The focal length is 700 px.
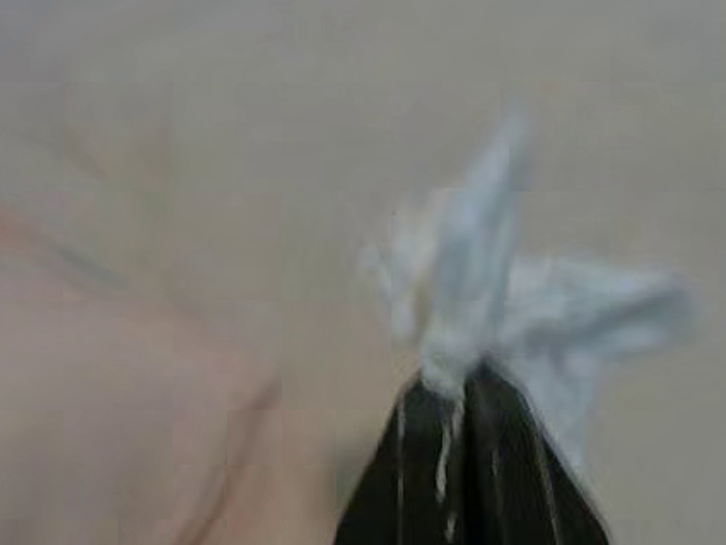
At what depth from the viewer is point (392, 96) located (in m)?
0.38

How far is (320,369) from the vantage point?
27.7 cm

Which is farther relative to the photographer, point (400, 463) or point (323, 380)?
point (323, 380)

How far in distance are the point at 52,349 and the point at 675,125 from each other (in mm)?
274

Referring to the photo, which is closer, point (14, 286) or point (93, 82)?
point (14, 286)

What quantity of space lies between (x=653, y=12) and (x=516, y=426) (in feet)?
1.16

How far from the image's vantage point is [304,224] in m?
0.33

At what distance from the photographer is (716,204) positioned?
0.930 feet

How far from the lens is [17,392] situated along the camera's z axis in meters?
0.20

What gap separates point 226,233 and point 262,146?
0.06 metres

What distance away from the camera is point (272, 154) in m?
0.37

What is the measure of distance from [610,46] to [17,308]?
30.2 cm

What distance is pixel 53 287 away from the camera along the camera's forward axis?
238 millimetres

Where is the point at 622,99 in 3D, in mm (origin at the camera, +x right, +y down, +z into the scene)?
(126, -84, 334)

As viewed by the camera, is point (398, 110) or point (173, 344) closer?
point (173, 344)

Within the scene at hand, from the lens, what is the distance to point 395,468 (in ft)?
0.27

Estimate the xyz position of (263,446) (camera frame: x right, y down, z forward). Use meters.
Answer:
(-0.034, 0.061, 0.247)
